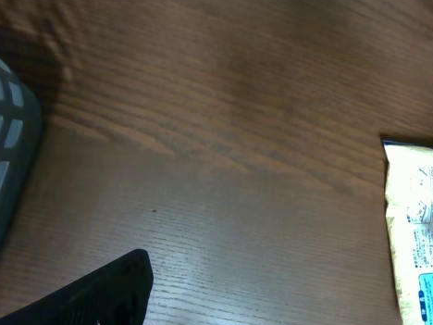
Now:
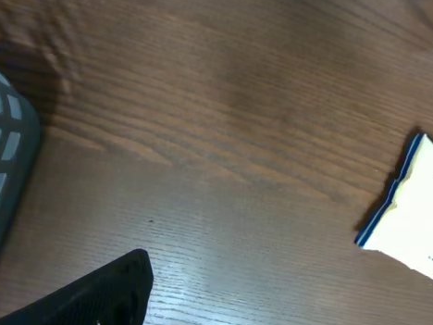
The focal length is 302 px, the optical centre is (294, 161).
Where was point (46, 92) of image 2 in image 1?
[48, 80]
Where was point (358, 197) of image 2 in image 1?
[362, 188]
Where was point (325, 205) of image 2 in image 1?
[329, 196]
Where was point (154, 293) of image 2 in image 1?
[157, 284]
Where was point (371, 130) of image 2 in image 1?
[376, 120]
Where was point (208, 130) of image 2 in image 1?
[211, 119]
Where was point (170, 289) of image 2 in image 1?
[174, 279]
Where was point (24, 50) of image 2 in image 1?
[25, 37]
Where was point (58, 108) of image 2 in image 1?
[60, 97]
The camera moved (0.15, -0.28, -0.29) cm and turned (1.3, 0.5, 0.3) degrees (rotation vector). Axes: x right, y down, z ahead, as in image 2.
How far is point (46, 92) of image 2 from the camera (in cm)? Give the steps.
Same point in image 1: (48, 80)
Lens distortion: small
With the camera's turn undone = (48, 80) rotated by (-1.3, -0.5, -0.3) degrees = (45, 88)
Shift in y = 88 − 92 = -4 px, too small to triangulate
Estimated depth ≈ 26.4 cm
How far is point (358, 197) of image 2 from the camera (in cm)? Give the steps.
Same point in image 1: (362, 188)
Lens distortion: small
With the camera's turn undone = (362, 188) rotated by (-1.3, -0.5, -0.3) degrees = (360, 195)
Shift in x = 360 − 358 = 2 px, too small to triangulate
Estimated depth ≈ 32.3 cm
